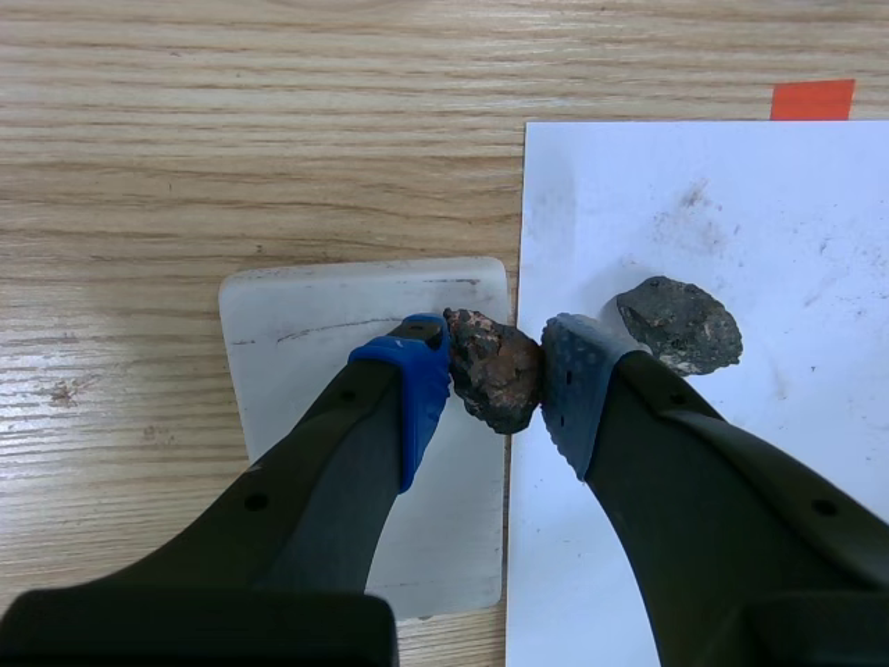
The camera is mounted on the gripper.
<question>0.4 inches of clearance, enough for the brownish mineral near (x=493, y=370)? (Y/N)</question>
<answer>N.</answer>
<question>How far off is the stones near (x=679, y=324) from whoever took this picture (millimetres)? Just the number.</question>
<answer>123</answer>
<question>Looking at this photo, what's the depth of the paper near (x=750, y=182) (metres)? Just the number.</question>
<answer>0.131</answer>
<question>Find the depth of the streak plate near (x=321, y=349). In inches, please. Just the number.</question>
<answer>4.7</answer>
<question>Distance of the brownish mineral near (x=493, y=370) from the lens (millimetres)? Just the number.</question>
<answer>128</answer>
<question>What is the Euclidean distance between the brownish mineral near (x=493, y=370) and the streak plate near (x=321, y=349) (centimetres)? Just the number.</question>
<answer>4.0</answer>
